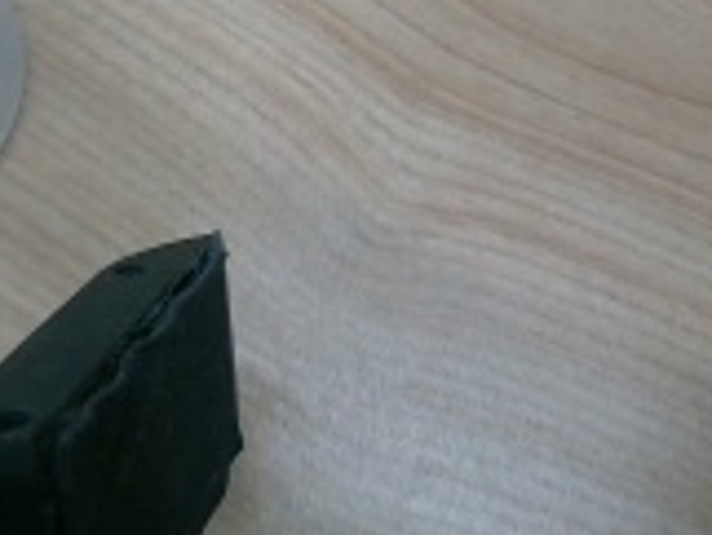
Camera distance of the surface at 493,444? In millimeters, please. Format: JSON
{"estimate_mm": 122}
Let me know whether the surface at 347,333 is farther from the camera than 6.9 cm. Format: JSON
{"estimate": true}
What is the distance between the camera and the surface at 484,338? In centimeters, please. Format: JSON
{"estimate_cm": 12.7}
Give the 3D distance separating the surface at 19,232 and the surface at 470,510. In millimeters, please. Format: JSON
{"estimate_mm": 68}
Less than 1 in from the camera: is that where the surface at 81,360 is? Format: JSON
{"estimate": false}
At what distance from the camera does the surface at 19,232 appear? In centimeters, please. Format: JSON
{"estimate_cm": 13.3}
